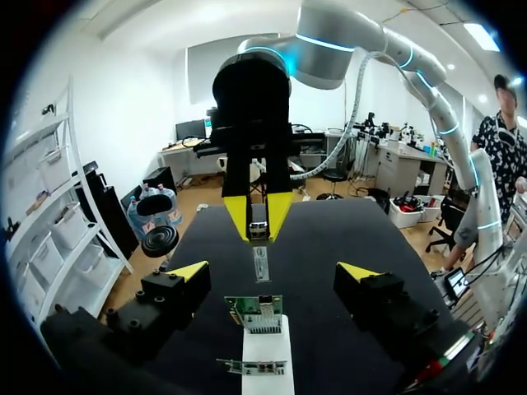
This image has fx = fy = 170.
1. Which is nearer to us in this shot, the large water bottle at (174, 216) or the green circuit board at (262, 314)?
The green circuit board
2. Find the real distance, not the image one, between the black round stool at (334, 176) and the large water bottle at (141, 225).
Approximately 2.227 m
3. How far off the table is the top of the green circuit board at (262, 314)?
Approximately 0.150 m
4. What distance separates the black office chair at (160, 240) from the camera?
Approximately 1.018 m
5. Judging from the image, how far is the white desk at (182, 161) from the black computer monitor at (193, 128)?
Approximately 0.681 m
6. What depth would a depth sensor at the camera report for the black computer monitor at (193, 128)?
Approximately 2.688 m
